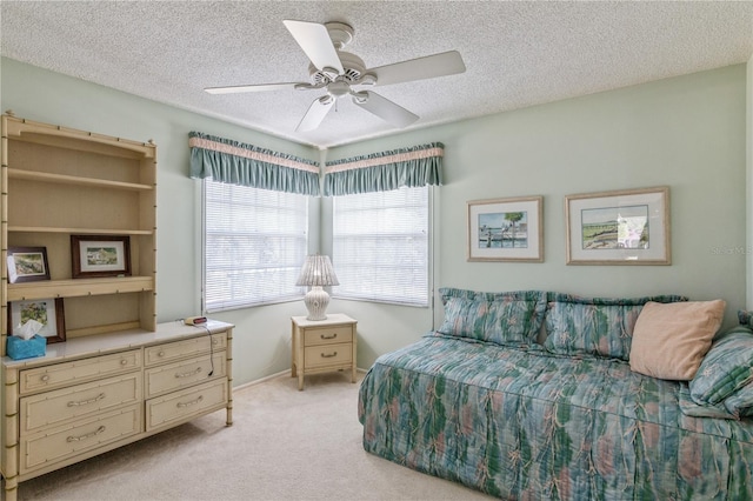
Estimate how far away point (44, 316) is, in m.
2.507
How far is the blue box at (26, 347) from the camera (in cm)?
218.0
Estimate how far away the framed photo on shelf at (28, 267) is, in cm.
249.2
